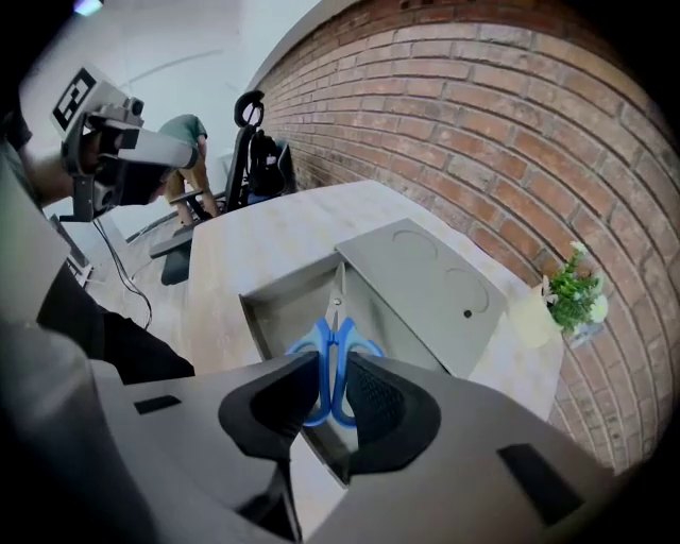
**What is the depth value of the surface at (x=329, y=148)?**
Somewhere near 67.3 cm.

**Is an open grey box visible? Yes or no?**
Yes.

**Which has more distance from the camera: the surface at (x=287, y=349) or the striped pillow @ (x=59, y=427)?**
I can't see the striped pillow here.

